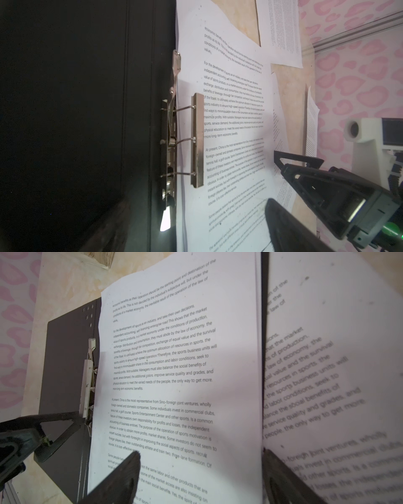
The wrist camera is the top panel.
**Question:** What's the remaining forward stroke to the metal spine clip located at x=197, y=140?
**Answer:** Close to 0.040 metres.

